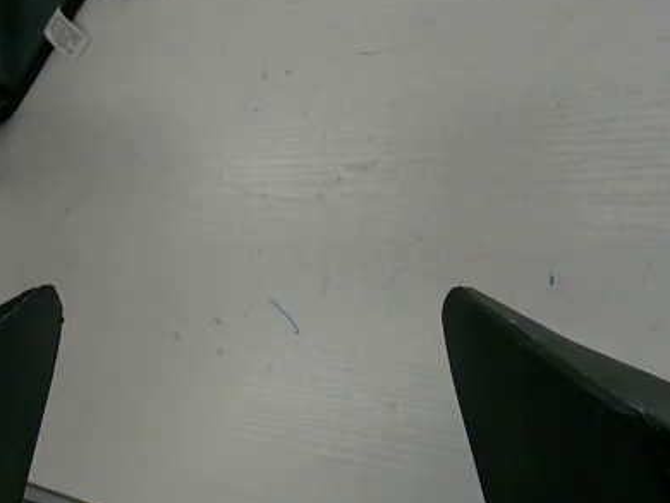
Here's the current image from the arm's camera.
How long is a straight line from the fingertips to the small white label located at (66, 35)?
37 cm
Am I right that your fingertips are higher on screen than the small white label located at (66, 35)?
no
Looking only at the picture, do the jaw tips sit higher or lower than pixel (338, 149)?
lower
